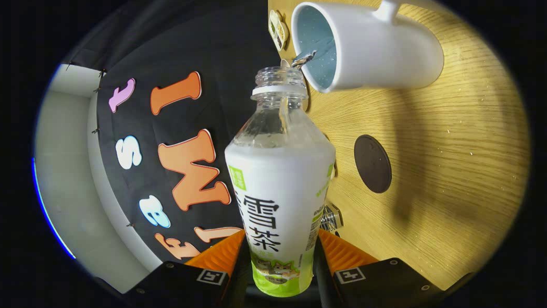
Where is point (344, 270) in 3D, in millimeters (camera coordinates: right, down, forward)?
(38, 73, 66)

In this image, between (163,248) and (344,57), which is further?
(163,248)

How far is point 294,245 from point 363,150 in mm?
267

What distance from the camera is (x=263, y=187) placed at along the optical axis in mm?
79

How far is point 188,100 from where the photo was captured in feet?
2.107

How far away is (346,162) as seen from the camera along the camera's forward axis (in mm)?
383

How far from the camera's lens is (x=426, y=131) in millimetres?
139

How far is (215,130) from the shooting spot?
65.1 centimetres

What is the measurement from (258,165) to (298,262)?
93mm

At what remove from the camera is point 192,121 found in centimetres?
65.0

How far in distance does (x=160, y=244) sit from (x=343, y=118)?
126.0cm

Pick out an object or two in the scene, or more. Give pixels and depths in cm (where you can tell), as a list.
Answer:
- white cup (376, 48)
- wooden table (465, 173)
- uncapped bottle (280, 188): 7.8 cm
- dark round coaster (372, 163): 27.6 cm

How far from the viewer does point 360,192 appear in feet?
1.149

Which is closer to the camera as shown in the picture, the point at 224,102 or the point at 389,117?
the point at 389,117

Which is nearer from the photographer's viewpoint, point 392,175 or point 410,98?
point 410,98

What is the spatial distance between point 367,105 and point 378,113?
30 millimetres

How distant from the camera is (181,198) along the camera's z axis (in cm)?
69.2

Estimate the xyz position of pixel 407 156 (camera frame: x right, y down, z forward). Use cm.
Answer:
(18.7, 0.2, 18.5)
